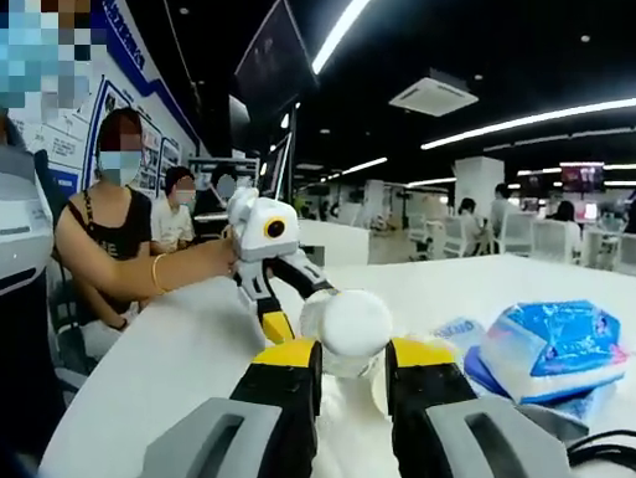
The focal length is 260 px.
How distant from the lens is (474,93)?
2.888 m

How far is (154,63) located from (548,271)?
380.5cm

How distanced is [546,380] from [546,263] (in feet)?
2.833

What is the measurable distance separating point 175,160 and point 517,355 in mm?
4603

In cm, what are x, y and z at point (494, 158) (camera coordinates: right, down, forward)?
(373.3, -170.4, 454.0)

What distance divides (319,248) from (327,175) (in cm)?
344.4

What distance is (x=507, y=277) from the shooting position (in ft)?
1.845

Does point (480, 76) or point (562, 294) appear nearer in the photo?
point (562, 294)

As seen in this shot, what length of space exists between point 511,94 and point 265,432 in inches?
168.63

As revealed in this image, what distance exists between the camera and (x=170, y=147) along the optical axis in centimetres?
343.6

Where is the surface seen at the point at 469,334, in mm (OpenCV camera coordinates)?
(174, 117, 260)

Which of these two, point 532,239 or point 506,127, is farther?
point 506,127

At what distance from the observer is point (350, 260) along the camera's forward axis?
219.9 centimetres

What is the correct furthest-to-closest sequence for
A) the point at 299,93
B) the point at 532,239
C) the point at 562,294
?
the point at 532,239 → the point at 299,93 → the point at 562,294

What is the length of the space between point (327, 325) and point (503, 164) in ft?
20.302

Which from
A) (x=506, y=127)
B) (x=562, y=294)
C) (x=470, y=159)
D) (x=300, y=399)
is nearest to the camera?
(x=300, y=399)

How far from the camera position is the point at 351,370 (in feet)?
0.362

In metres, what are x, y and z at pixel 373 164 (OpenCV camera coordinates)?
(1.142, -1.540, 5.227)

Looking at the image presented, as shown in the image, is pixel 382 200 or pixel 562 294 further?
pixel 382 200

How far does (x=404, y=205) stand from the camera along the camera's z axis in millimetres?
5142

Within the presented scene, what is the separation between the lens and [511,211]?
2477 mm

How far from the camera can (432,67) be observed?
2568 mm

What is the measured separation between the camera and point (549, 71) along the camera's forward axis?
1748 mm
